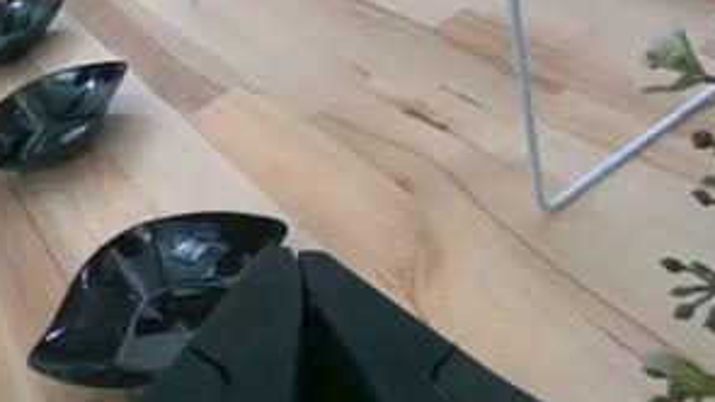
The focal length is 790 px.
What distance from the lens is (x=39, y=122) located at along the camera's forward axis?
17.24 inches

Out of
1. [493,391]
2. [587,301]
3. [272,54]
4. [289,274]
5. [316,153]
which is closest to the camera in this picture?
[493,391]

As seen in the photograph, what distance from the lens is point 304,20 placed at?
0.47 metres

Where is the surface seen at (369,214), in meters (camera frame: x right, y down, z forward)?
(0.004, 0.005, 0.334)

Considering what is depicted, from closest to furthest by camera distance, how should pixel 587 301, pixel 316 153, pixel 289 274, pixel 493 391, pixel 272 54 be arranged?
pixel 493 391, pixel 289 274, pixel 587 301, pixel 316 153, pixel 272 54

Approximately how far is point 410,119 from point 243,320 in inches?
11.65

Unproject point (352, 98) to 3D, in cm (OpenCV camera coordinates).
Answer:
(-0.4, -5.1, 39.1)

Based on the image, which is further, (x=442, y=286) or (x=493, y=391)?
(x=442, y=286)

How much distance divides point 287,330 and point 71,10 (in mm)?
576

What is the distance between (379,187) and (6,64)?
0.35 meters

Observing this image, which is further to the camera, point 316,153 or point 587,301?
point 316,153

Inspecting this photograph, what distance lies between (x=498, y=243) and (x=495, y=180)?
0.03 metres

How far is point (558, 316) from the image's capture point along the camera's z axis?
28.5 cm

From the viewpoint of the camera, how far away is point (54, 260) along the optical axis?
0.37 meters

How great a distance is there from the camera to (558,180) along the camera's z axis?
0.33 m

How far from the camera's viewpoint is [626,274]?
0.29 metres

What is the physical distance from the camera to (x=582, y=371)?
270 millimetres

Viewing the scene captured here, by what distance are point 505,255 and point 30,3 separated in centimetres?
43.8

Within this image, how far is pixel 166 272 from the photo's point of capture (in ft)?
1.01

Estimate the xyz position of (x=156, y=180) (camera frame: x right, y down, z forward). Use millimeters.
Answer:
(-104, -10, 393)

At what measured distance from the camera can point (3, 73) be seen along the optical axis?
0.54 metres

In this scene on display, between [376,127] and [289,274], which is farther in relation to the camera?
[376,127]
